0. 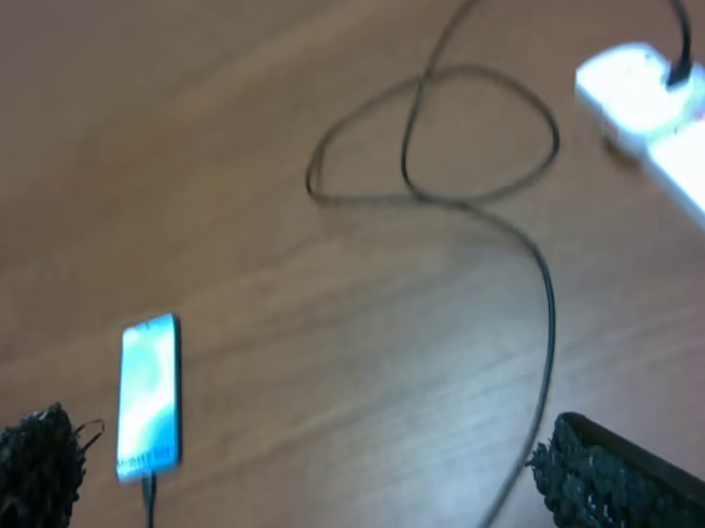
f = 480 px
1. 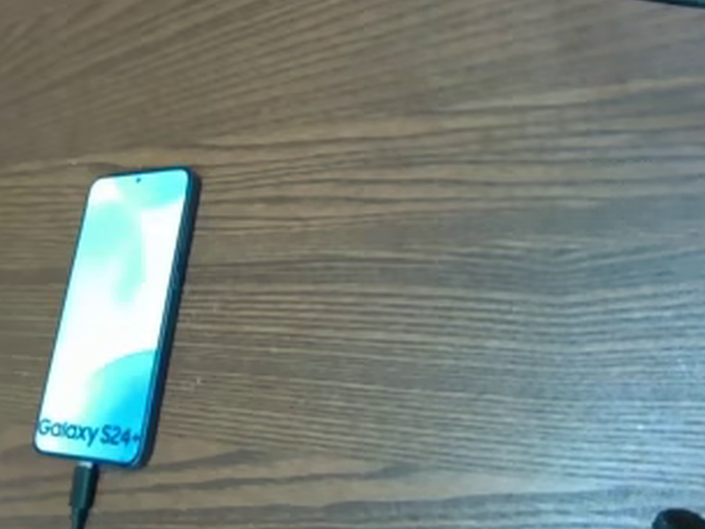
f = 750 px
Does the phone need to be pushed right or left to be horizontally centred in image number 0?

Right.

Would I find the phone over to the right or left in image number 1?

Left.

